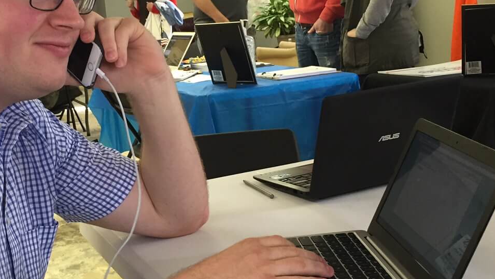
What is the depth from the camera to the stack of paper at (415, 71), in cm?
290.1
